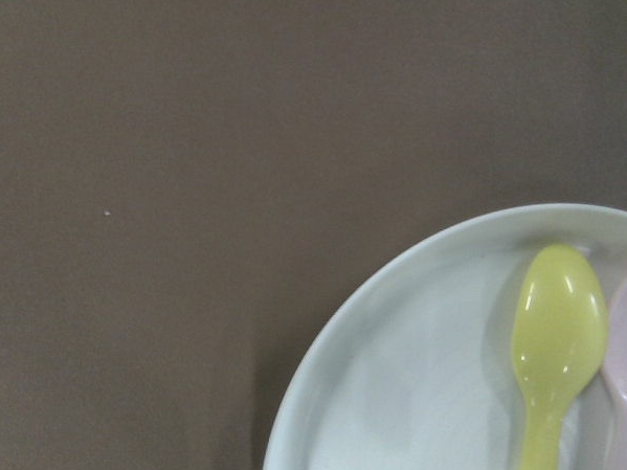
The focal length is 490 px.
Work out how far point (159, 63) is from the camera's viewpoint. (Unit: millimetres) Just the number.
153

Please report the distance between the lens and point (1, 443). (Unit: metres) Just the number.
0.150

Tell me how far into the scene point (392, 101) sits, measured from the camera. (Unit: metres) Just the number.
0.163

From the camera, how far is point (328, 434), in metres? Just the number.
0.156

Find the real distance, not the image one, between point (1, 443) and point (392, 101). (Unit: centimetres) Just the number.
16.6

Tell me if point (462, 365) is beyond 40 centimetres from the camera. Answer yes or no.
No.

